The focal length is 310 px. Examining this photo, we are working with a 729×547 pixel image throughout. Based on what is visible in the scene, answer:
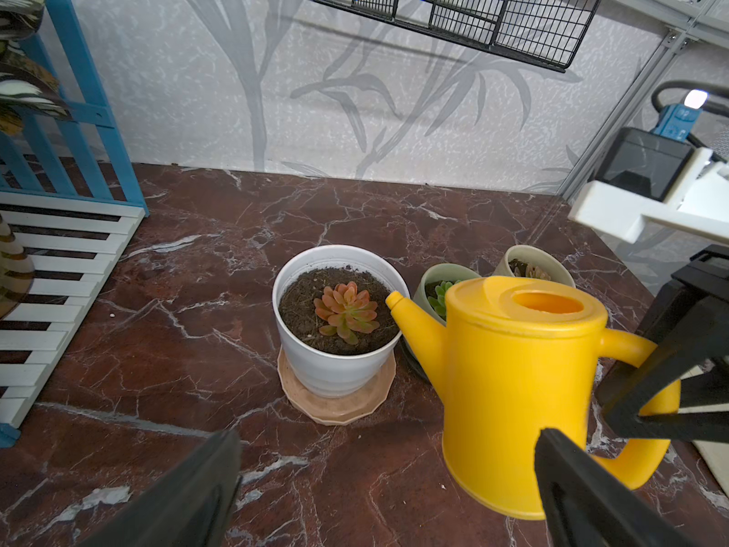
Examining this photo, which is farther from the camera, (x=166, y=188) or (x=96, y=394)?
(x=166, y=188)

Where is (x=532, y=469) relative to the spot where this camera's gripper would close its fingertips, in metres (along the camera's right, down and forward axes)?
(0.093, 0.059, 0.080)

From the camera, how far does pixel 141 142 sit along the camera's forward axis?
0.544 meters

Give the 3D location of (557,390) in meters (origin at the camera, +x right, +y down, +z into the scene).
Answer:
(0.106, 0.060, 0.162)

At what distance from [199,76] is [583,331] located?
1.968 feet

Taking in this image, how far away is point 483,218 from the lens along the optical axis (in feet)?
2.139

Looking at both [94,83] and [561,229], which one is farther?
[561,229]

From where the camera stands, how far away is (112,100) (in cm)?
49.7

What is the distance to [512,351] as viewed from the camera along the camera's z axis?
16.2cm

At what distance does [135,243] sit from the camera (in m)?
0.432

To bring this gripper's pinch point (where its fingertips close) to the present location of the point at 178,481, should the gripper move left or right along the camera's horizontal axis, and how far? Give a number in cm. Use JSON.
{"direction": "left", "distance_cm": 5.0}

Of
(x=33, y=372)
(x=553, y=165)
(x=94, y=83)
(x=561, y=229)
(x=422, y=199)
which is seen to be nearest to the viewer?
(x=33, y=372)

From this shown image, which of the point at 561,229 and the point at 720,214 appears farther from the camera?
the point at 561,229

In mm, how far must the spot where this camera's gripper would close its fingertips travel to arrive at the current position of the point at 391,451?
264

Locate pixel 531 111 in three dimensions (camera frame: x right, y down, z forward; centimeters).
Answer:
(37.9, -34.1, 66.5)

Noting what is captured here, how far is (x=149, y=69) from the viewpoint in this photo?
480 millimetres

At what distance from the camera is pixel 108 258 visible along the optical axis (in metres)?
0.390

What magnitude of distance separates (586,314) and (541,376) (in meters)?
0.042

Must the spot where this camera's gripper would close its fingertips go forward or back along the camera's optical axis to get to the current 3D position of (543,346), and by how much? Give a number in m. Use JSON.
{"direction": "forward", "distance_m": 0.060}

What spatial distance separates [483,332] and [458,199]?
1.842ft

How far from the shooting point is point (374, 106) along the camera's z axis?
1.928 feet

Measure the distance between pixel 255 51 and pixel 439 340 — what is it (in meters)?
0.508

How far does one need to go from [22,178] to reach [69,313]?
0.207 meters

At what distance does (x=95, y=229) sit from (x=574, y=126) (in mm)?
947

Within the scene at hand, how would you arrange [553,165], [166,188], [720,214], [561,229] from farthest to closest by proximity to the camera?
[553,165]
[561,229]
[166,188]
[720,214]

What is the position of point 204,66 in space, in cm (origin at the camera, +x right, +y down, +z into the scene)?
(-24.6, -30.0, 49.0)

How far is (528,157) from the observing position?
748 millimetres
